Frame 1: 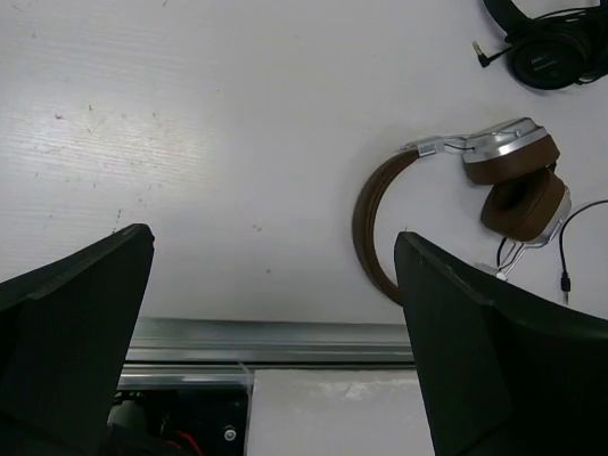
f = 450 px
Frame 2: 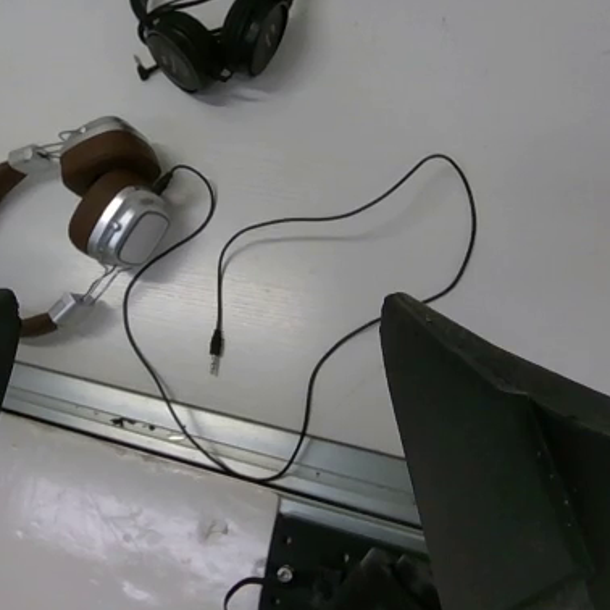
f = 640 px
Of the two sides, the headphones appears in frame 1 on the right.
